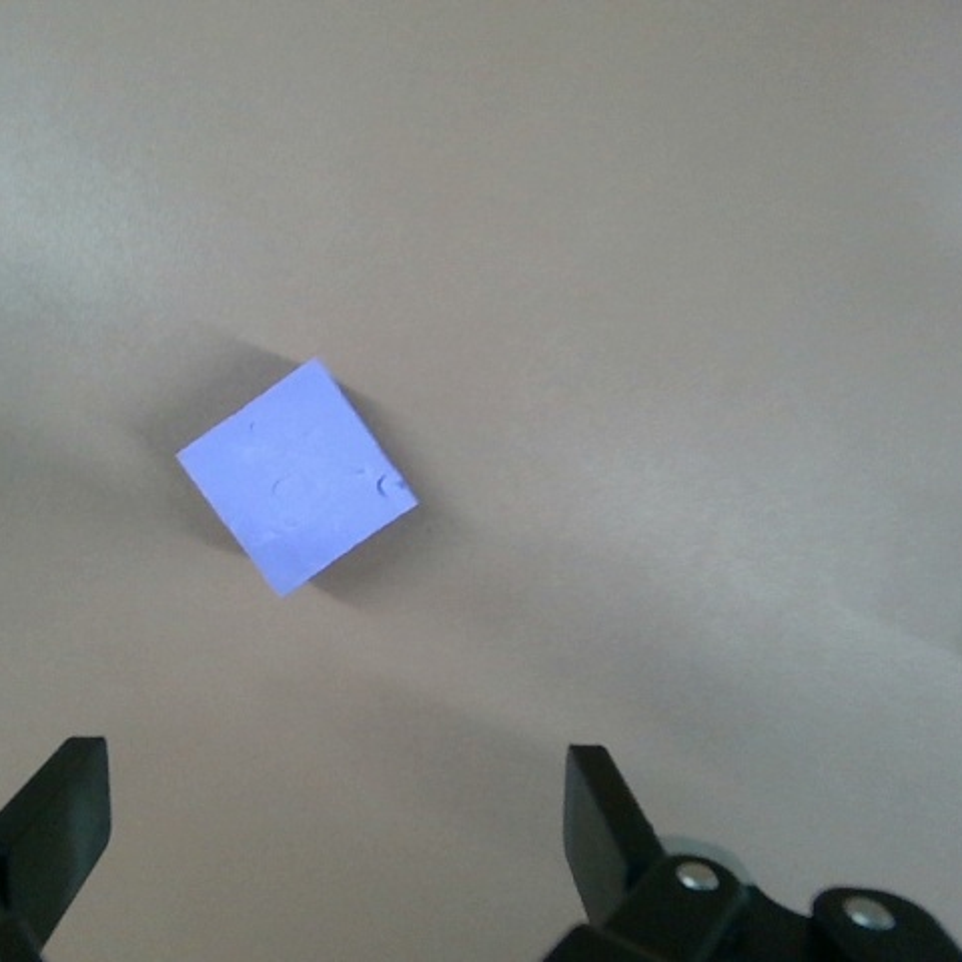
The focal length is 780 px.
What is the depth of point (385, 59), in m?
0.32
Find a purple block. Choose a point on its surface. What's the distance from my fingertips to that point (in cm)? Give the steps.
Where the fingertips would meet: pixel (338, 783), depth ≈ 16.4 cm
Purple block: pixel (293, 471), depth ≈ 27.4 cm
Forward = object depth − fingertip depth = 27.4 − 16.4 = 11.0 cm
Right of the fingertips ≈ -2.3 cm
Down from the fingertips ≈ -6.8 cm
Total distance = √(forward² + right² + down²) = √(11.0² + (-2.3)² + (-6.8)²) = 13.1 cm
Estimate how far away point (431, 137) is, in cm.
32.2
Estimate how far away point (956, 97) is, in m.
0.34
